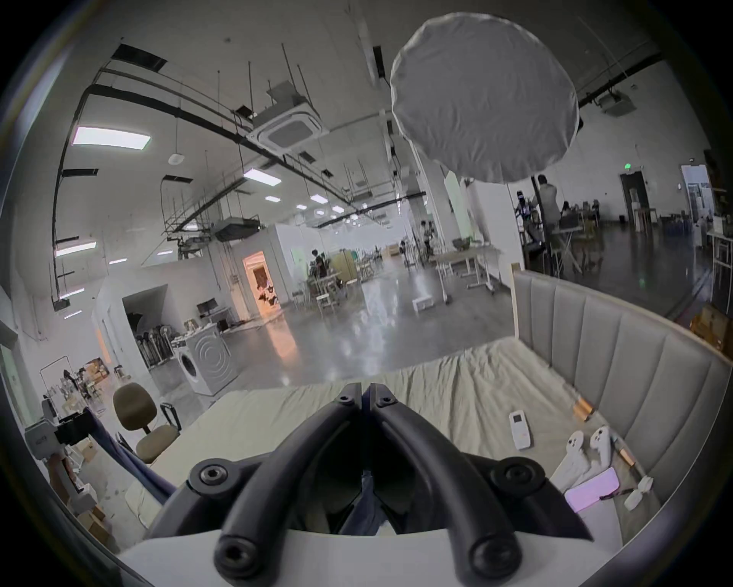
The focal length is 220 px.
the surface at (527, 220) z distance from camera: 3.843m
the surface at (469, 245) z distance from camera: 3.239m
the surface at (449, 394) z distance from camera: 0.780m
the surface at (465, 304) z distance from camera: 2.959m
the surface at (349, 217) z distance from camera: 7.704m
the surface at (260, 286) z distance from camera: 7.612m
